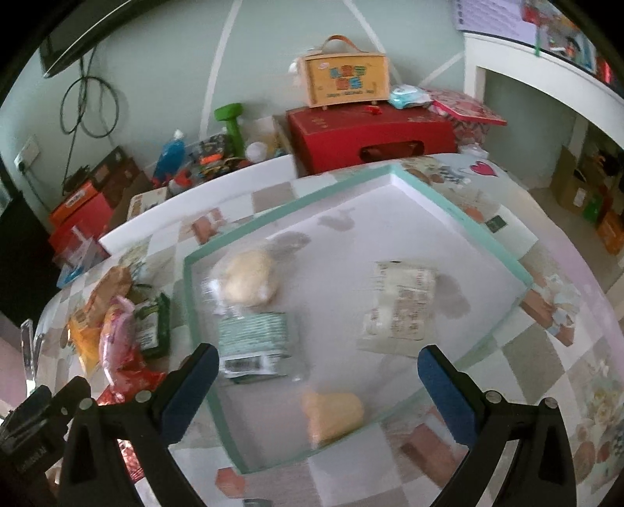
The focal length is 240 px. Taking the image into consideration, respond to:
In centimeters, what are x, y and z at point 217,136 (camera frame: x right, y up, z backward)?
(-24.6, 34.3, -48.6)

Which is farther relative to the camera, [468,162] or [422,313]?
[468,162]

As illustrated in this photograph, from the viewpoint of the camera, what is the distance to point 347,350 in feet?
0.62

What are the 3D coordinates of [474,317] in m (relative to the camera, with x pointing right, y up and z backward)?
(0.143, -0.038, -0.181)

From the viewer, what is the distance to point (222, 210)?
32.7 centimetres

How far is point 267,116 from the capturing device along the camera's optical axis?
1.715ft

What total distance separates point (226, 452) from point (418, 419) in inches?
5.66

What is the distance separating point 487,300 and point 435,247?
0.08m

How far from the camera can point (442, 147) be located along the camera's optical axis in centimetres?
41.4

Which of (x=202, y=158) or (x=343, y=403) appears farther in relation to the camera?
(x=202, y=158)

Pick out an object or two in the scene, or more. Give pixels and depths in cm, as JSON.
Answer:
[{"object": "orange snack", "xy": [334, 415], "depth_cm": 13.1}]

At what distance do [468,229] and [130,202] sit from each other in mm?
626

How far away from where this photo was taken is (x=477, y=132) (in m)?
0.45

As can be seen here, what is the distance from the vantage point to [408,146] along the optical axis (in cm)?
40.7

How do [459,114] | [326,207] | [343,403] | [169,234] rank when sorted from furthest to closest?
[459,114]
[169,234]
[326,207]
[343,403]

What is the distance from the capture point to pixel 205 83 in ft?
1.33

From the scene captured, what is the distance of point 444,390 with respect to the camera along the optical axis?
0.08 m

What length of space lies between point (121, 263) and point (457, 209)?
0.49 meters
